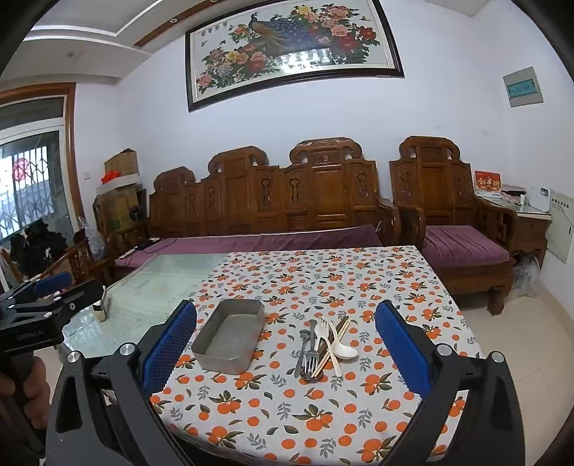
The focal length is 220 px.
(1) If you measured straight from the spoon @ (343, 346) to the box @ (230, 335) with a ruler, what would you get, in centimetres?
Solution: roughly 27.6cm
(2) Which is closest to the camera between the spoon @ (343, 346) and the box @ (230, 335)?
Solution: It's the spoon.
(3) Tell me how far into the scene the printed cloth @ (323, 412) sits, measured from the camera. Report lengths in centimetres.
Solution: That's 29.0cm.
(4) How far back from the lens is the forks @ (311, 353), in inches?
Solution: It's about 16.3in away.
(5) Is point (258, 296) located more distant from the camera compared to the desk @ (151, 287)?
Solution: No
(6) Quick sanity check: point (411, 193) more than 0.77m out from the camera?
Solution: Yes
